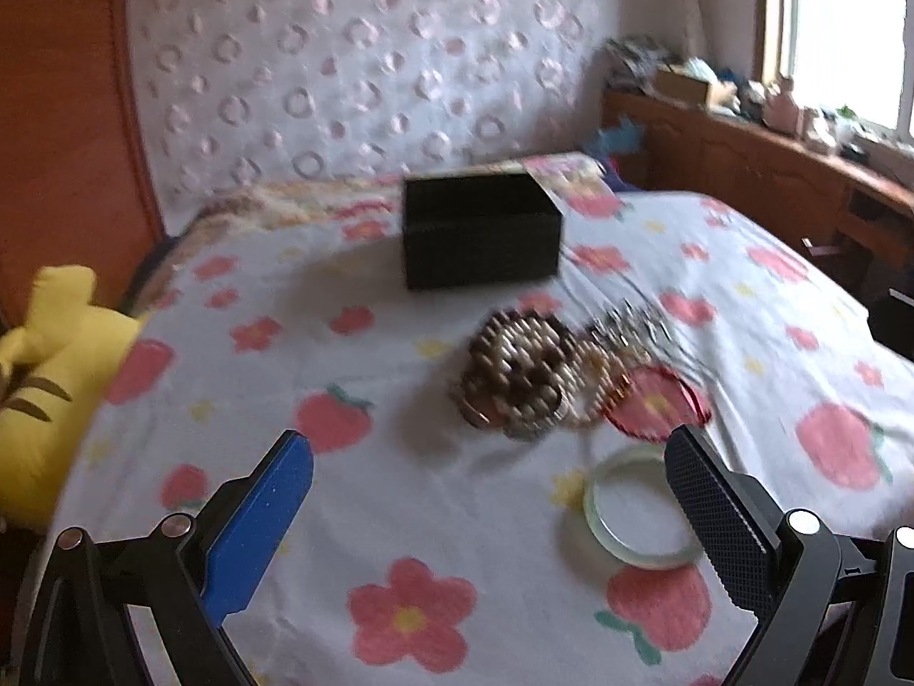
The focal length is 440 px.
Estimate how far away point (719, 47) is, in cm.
169.3
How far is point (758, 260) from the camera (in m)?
0.397
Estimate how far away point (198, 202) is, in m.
1.825
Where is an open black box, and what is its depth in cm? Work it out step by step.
Pixel: (481, 238)
Endpoints: (401, 235), (562, 223)
Size in pixels = sqrt((562 - 401)**2 + (235 - 223)**2) = 161 px
Physical size ~ 12.2 cm
Depth = focal length * physical size / size in pixels = 440 * 12.2 / 161 = 33.3 cm
